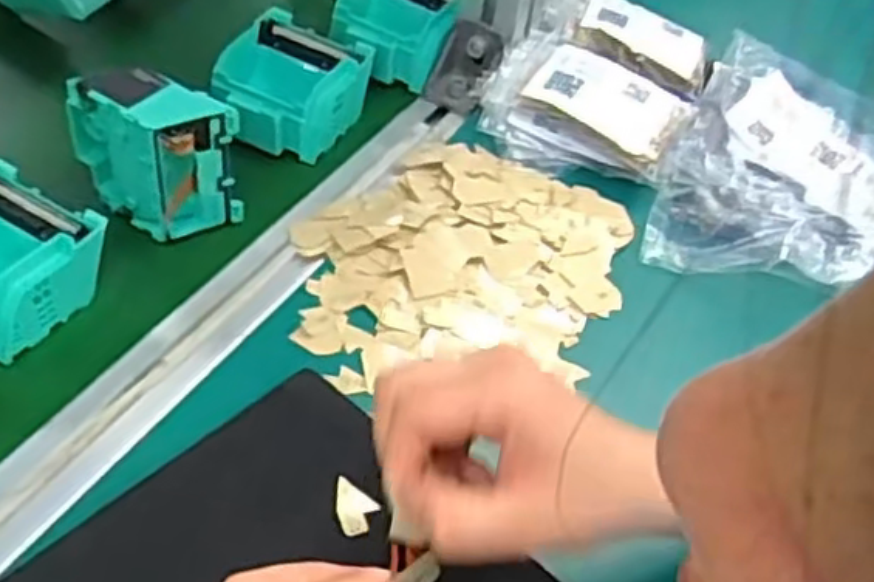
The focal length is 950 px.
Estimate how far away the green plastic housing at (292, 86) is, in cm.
56.5
